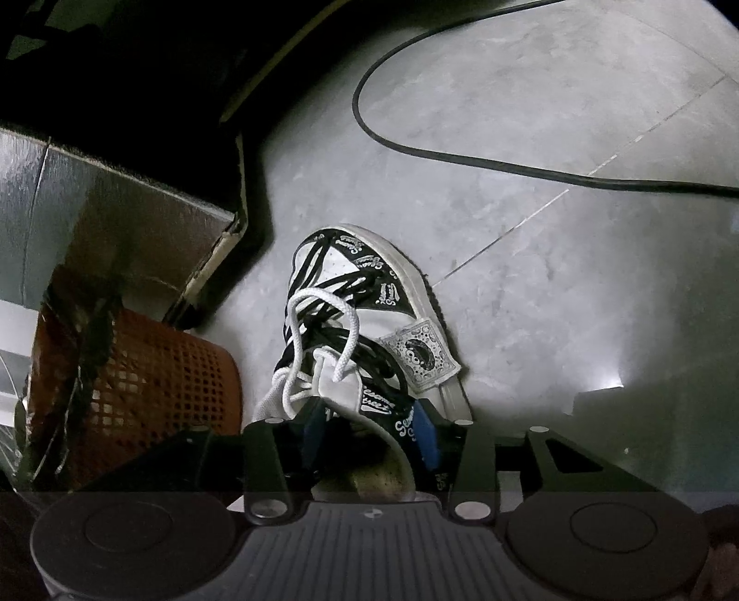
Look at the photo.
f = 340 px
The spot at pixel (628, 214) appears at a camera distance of 18 cm.
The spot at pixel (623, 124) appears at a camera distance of 18 cm.
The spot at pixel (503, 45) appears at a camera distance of 27 cm.
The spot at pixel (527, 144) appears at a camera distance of 24 cm.
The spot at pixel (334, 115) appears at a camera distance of 43 cm.
